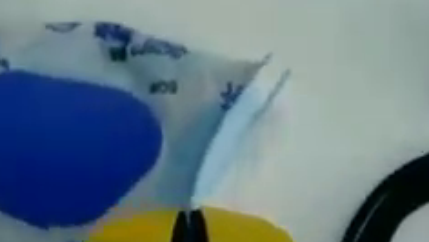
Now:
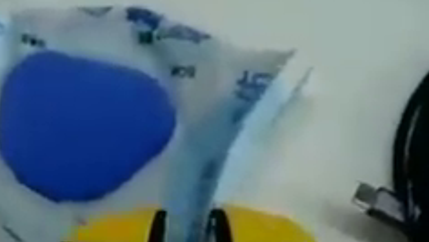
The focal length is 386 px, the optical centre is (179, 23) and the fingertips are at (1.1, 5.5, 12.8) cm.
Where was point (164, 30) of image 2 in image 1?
[138, 45]
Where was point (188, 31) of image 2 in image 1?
[163, 46]
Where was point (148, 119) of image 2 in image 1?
[132, 137]
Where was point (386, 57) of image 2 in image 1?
[360, 142]
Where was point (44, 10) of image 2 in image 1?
[11, 24]
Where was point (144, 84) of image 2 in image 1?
[125, 101]
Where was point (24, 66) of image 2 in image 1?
out of view
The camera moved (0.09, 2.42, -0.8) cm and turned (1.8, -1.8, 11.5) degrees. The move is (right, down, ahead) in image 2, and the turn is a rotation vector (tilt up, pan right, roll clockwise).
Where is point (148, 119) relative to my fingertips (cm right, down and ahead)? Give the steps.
Match in image 1: (132, 137)
Lens distortion: too large to triangulate
Depth by eye ~ 16.4 cm
Right of the camera = (x - centre x) * depth / focal length = (148 - 179) * 16.4 / 386 = -1.3 cm
Down from the camera = (y - centre y) * depth / focal length = (119 - 23) * 16.4 / 386 = 4.1 cm
From the fingertips = (right, down, depth) - fingertips = (-1.3, 4.1, 16.4) - (1.1, 5.5, 12.8) = (-2.4, -1.4, 3.6) cm
Between the fingers? no
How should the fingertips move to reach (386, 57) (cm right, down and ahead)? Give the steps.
Match in image 1: (360, 142)
Lens distortion: too large to triangulate
Depth by eye ~ 15.2 cm
Right of the camera ~ 9.1 cm
Down from the camera ~ 1.5 cm
From the fingertips = (right, down, depth) - fingertips = (9.1, 1.5, 15.2) - (1.1, 5.5, 12.8) = (8.0, -4.0, 2.4) cm
Between the fingers? no
